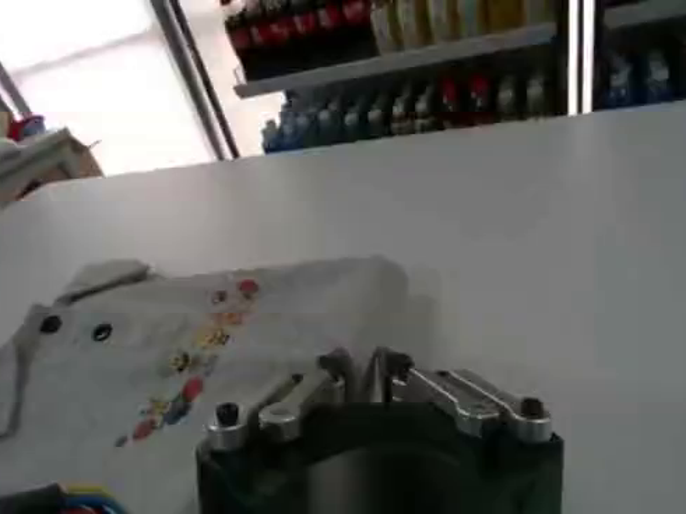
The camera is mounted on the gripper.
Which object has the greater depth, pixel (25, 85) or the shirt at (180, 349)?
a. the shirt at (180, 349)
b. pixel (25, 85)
b
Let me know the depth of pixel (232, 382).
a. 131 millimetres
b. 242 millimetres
b
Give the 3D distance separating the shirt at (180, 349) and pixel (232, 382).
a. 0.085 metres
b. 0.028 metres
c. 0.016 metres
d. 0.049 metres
d
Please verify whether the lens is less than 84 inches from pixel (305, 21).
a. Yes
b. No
a
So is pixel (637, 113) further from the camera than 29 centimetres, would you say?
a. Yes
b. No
a
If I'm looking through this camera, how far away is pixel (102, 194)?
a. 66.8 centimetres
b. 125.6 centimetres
a
